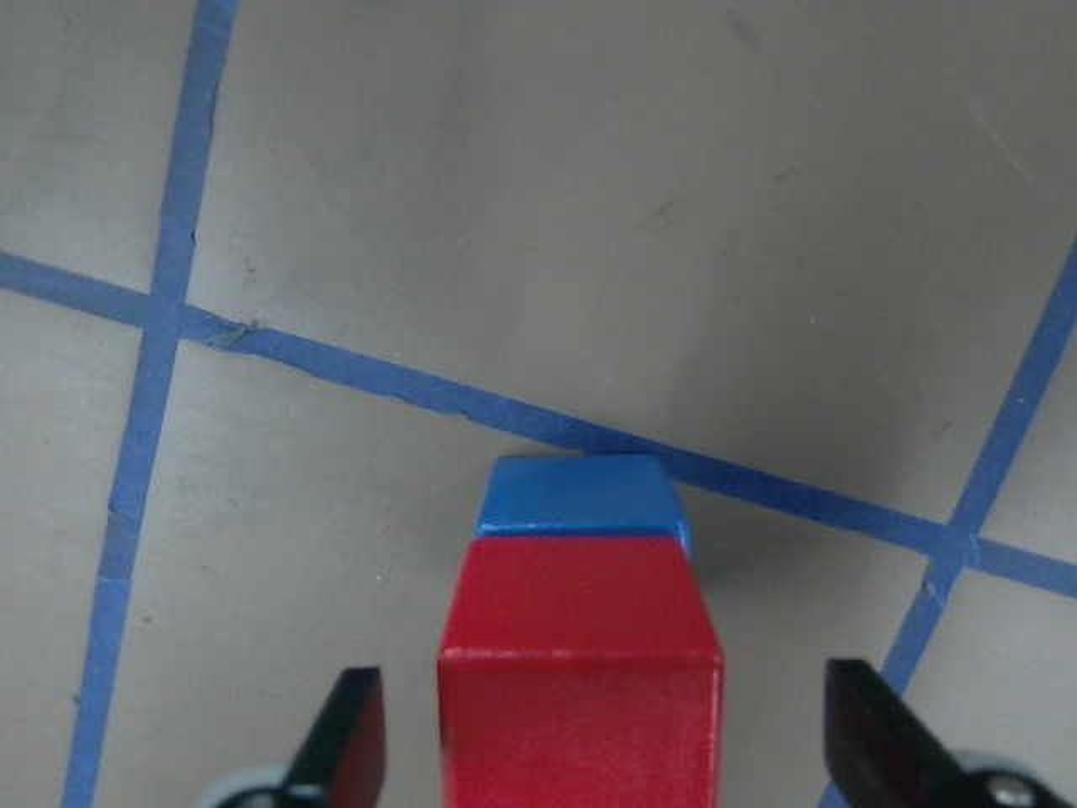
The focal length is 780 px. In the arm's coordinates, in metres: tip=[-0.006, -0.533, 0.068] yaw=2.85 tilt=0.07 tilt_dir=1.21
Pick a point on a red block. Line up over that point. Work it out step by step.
Red block: at (581, 675)
Where the gripper would land: (600, 687)
Error right in the picture ≈ -0.004 m
Error up in the picture ≈ 0.017 m
Picture right, in the arm's axes = (cos(yaw), sin(yaw)) = (cos(2.85), sin(2.85)) = (-0.958, 0.287)
Picture up, in the arm's axes = (-sin(yaw), cos(yaw)) = (-0.287, -0.958)
Move = error right × picture right + error up × picture up = -0.004 × (-0.958, 0.287) + 0.017 × (-0.287, -0.958) = (-0.001, -0.017) m
Goal = tip + move = (-0.006, -0.533) + (-0.001, -0.017) = (-0.007, -0.550) m
Distance to move = √((-0.001)² + (-0.017)²) = 0.017 m
Lined up before the move (within 0.02 m)? 0.017 < 0.02, so yes
